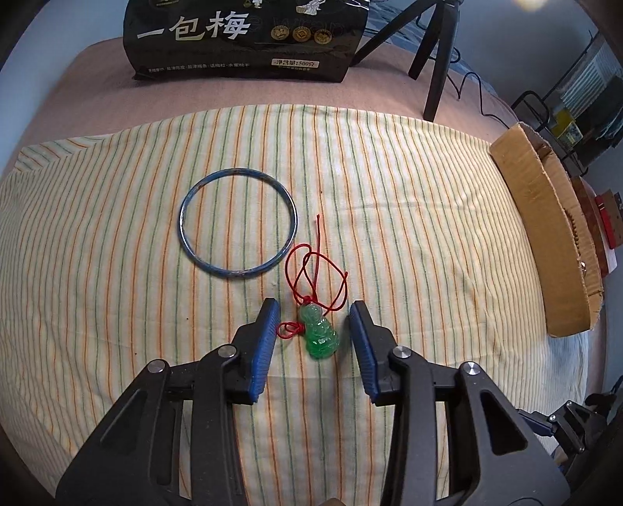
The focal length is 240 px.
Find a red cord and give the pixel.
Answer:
[312,273]

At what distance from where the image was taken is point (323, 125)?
17.5 centimetres

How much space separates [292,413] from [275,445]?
23 millimetres

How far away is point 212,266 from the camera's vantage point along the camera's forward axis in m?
0.118

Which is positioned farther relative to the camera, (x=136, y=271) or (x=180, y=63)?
(x=180, y=63)

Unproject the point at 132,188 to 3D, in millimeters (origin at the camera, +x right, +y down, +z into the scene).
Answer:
(-118, -38, 123)

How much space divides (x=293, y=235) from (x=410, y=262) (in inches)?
3.03

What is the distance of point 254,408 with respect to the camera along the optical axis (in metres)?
0.099

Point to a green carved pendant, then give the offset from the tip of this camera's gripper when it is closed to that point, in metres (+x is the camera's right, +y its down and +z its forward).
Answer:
(320, 333), offset (0.005, 0.010, -0.013)

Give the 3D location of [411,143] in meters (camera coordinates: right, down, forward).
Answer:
(0.091, -0.093, 0.192)

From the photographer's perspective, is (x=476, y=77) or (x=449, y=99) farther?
(x=476, y=77)

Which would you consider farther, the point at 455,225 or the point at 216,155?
the point at 455,225

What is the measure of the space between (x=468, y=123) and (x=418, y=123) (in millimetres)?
139

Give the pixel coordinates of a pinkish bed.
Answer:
(97, 97)

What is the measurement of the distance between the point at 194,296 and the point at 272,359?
0.052 metres

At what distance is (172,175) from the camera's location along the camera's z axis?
0.133 metres

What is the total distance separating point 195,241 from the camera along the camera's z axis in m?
0.123

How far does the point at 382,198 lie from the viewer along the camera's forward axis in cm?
16.0

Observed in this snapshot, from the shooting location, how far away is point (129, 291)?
103 mm

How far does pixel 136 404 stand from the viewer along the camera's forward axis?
1.68 inches
